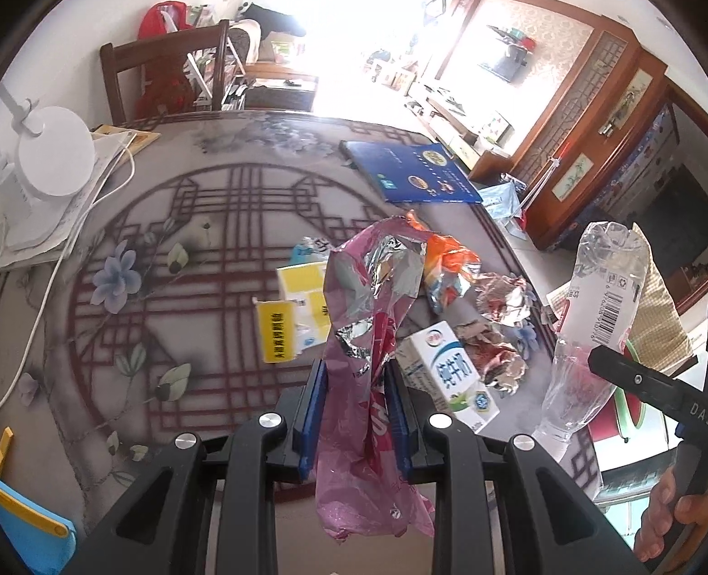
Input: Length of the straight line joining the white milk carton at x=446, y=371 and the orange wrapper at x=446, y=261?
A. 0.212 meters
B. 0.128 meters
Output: B.
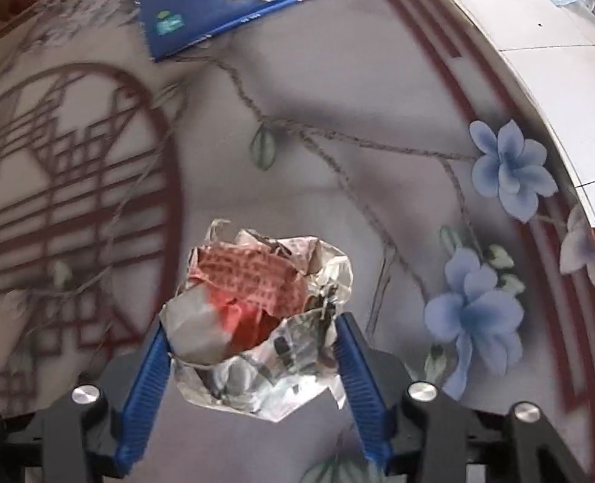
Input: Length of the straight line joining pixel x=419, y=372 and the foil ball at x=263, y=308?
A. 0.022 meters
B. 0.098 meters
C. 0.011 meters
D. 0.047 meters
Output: B.
